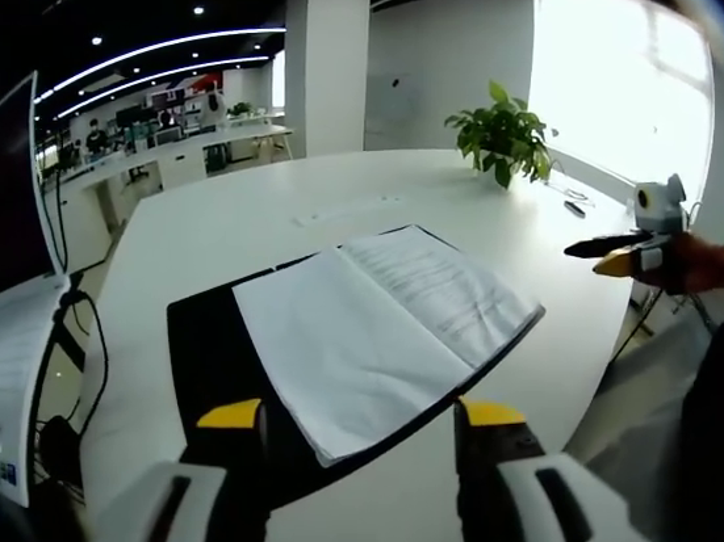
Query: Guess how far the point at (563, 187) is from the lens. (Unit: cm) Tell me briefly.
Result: Approximately 110.2 cm.
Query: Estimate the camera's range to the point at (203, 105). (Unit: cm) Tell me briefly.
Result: The point at (203, 105) sits about 322.5 cm away.
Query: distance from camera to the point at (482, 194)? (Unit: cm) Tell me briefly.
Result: About 79.3 cm from the camera.
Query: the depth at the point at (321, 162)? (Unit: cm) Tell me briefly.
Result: Around 102.5 cm.
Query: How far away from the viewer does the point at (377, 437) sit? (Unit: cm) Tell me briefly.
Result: 21.8 cm or so.
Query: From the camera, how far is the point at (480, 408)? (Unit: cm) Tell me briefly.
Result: Approximately 9.0 cm.
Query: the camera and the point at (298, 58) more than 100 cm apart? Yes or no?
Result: Yes.
